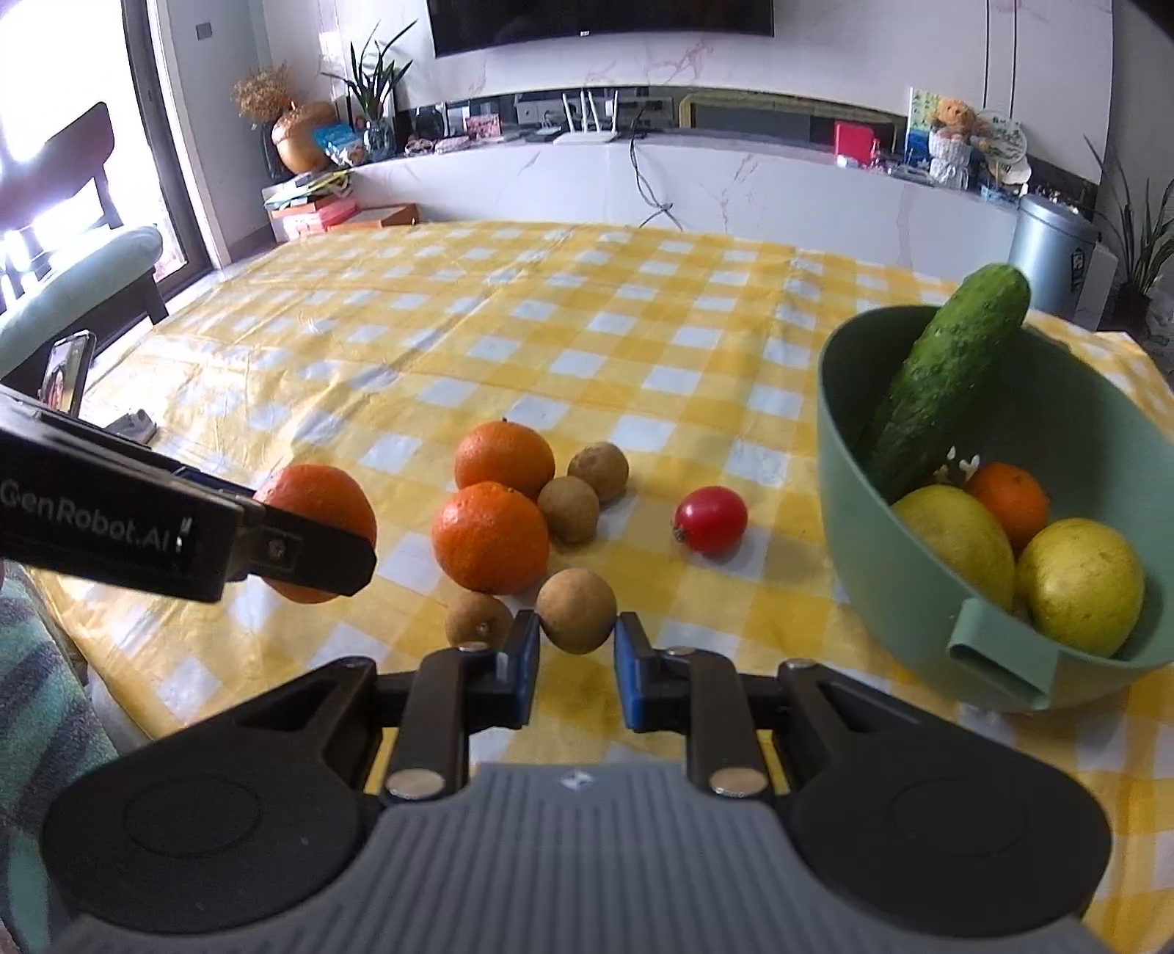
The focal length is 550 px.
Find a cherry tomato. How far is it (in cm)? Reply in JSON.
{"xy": [710, 519], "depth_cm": 21.6}
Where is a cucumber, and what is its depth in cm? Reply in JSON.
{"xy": [947, 375], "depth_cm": 18.5}
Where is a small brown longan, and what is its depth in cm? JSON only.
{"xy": [577, 610], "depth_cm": 13.3}
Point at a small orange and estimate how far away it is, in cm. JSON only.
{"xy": [1010, 503], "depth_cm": 18.5}
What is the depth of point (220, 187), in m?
1.959
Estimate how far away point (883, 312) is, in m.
0.212
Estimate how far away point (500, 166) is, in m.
1.639
